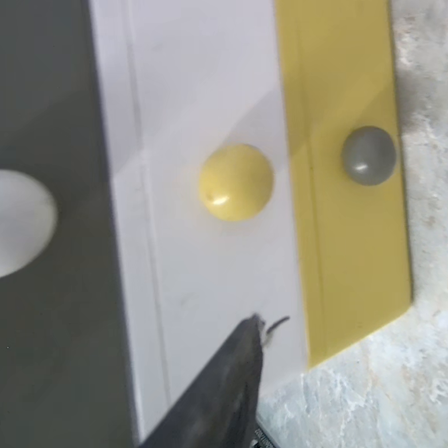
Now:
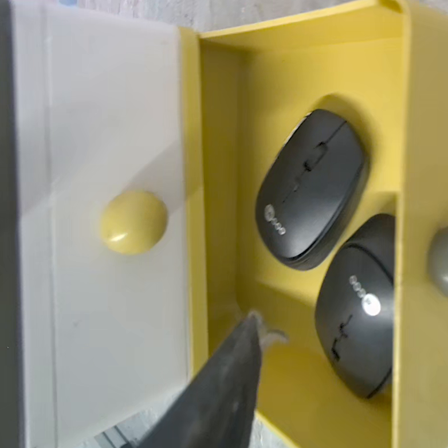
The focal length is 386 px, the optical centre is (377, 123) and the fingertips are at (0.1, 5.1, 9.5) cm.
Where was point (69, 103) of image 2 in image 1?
[153, 38]
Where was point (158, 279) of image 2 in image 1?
[267, 251]
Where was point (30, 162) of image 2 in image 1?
[116, 111]
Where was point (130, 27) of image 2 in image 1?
out of view
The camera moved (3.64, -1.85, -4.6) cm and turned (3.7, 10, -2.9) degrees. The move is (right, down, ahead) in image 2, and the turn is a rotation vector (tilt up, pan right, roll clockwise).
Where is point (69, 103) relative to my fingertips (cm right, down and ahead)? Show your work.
Same point in image 1: (153, 38)
Lens distortion: small
Without the rotation = (153, 38) rotated by (-3.7, -10, 2.9) degrees = (61, 40)
Disparity in y = 40 - 103 = -63 px
Pixels from centre = 40 - 123 = -83 px
Depth = (focal length * move down - pixels from centre * move ahead) / disparity = (386 * (-1.85) - (-83) * (-4.6)) / (-63) = (-714.1 - 381.8) / (-63) = -1095.9 / (-63) = 17.4 cm
Right of the camera = (x - centre x) * depth / focal length = (69 - 377) * 17.4 / 386 = -13.9 cm
Down from the camera = (y - centre y) * depth / focal length = (103 - 123) * 17.4 / 386 = -0.9 cm
Offset = (right, down, depth) - fingertips = (-13.9, -0.9, 17.4) - (0.1, 5.1, 9.5) = (-14.0, -6.0, 7.9) cm
Between the fingers? no
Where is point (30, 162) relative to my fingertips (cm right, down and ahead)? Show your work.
Same point in image 1: (116, 111)
Lens distortion: small
Without the rotation = (116, 111) rotated by (-3.7, -10, 2.9) degrees = (4, 119)
Disparity in y = 119 - 162 = -43 px
Pixels from centre = 119 - 123 = -4 px
Depth = (focal length * move down - pixels from centre * move ahead) / disparity = (386 * (-1.85) - (-4) * (-4.6)) / (-43) = (-714.1 - 18.4) / (-43) = -732.5 / (-43) = 17.0 cm
Right of the camera = (x - centre x) * depth / focal length = (30 - 377) * 17.0 / 386 = -15.3 cm
Down from the camera = (y - centre y) * depth / focal length = (162 - 123) * 17.0 / 386 = 1.7 cm
Offset = (right, down, depth) - fingertips = (-15.3, 1.7, 17.0) - (0.1, 5.1, 9.5) = (-15.4, -3.4, 7.5) cm
Between the fingers? no
